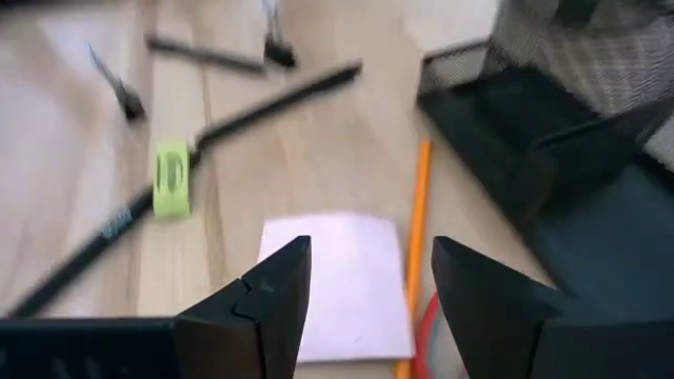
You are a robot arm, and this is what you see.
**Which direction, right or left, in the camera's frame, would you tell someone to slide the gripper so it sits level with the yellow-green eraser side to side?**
Left

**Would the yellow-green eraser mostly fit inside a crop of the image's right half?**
No

